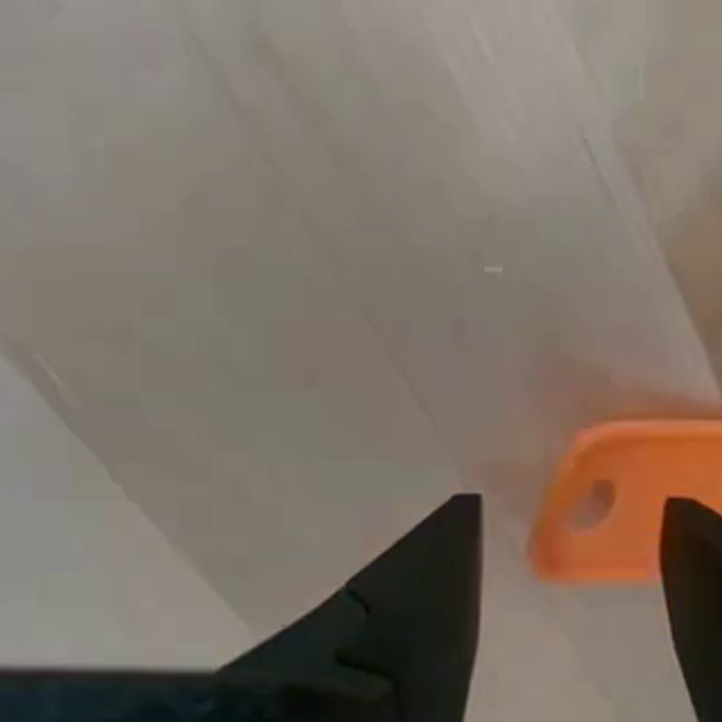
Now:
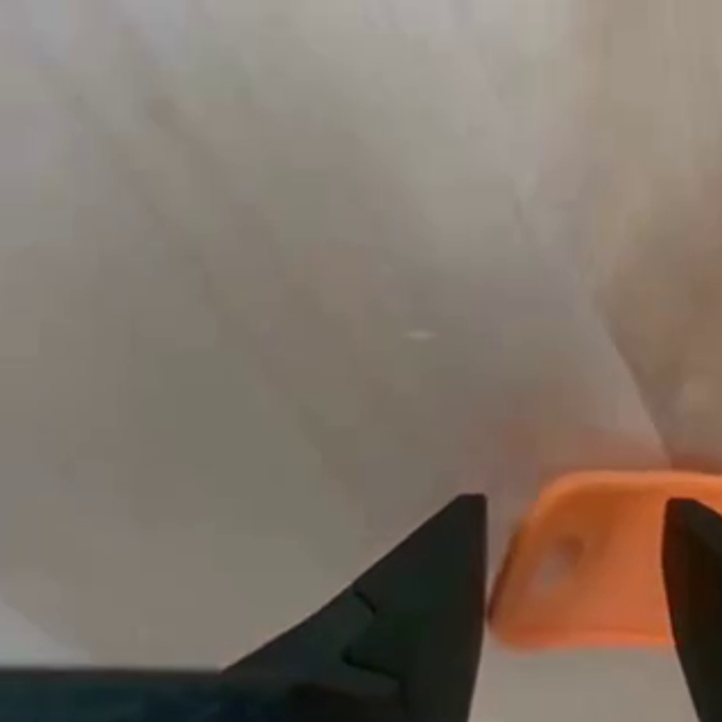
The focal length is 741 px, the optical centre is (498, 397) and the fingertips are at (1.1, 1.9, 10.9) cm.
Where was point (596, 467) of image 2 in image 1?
[634, 415]
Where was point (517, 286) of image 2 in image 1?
[583, 228]
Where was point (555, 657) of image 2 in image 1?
[590, 588]
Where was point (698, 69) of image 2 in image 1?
out of view
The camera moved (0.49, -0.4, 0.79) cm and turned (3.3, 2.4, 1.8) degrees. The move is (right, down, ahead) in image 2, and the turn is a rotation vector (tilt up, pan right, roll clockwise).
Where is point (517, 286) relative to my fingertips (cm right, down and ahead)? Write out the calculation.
Match in image 1: (583, 228)
Lens distortion: small
Corrected for the turn = (583, 228) rotated by (-3.3, -2.4, -1.8) degrees = (546, 271)
Shift in x = 546 − 517 = 29 px
Pixels from centre = 546 − 498 = 48 px
Depth = (focal length × move right − pixels from centre × move ahead) / shift = (741 × 0.49 − 48 × 0.79) / 29 = (363.09 − 37.92) / 29 = 325.17 / 29 = 11.2 cm
Right of the camera = (x − centre x) × depth / focal length = (517 − 498) × 11.2 / 741 = 0.3 cm
Down from the camera = (y − centre y) × depth / focal length = (286 − 397) × 11.2 / 741 = -1.7 cm
Offset = (right, down, depth) − fingertips = (0.3, -1.7, 11.2) − (1.1, 1.9, 10.9) = (-0.8, -3.6, 0.3) cm
Would the fingertips close on that exact spot? no
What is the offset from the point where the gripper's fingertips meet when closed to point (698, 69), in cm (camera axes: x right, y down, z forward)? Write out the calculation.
Match in image 1: out of view, so can't triangulate
Depth ≈ 10.3 cm
Right of the camera = (x − centre x) × depth / focal length = (698 − 498) × 10.3 / 741 = 2.8 cm
Down from the camera = (y − centre y) × depth / focal length = (69 − 397) × 10.3 / 741 = -4.6 cm
Offset = (right, down, depth) − fingertips = (2.8, -4.6, 10.3) − (1.1, 1.9, 10.9) = (1.7, -6.5, -0.6) cm
Would the fingertips close on that exact spot? no
